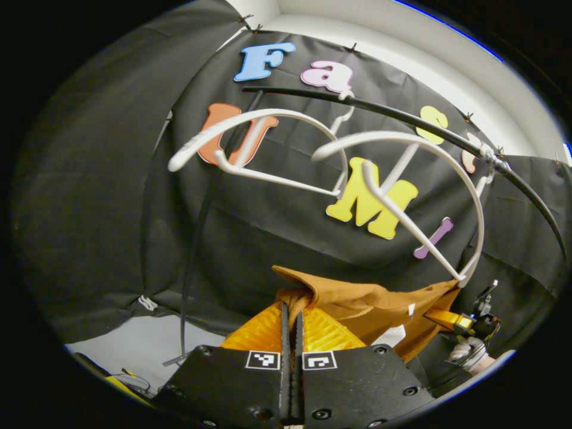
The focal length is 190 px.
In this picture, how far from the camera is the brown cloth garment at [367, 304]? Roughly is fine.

About 158 mm.

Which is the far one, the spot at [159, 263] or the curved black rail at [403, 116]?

The spot at [159, 263].

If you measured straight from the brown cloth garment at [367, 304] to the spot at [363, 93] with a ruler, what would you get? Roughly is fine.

About 815 mm.

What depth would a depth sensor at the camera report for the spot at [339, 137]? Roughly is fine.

About 626 mm.

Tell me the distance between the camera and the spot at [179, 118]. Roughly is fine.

About 613 mm.

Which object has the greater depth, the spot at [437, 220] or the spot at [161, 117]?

The spot at [437, 220].

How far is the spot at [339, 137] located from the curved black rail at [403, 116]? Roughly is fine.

About 494 mm.

